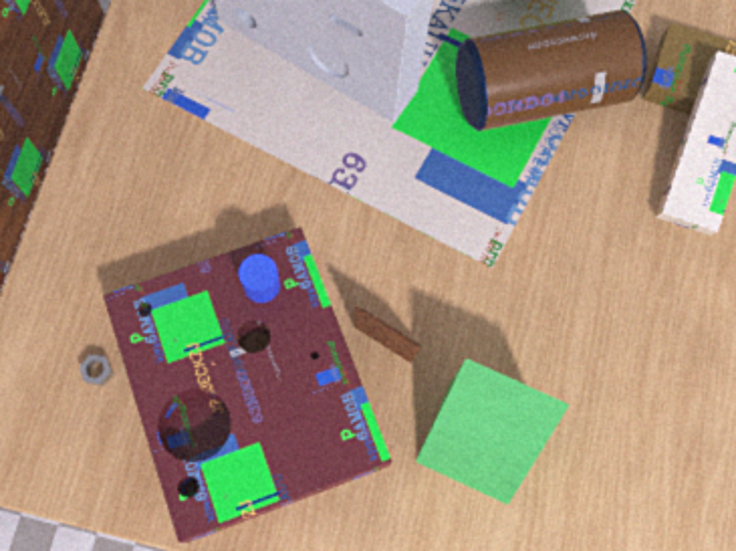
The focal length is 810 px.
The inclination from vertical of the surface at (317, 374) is 90 deg.
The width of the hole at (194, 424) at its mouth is 4.8 cm.
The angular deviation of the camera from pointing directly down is 19 deg.
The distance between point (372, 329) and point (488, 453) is 11.2 cm.
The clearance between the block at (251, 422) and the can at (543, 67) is 14.9 cm.
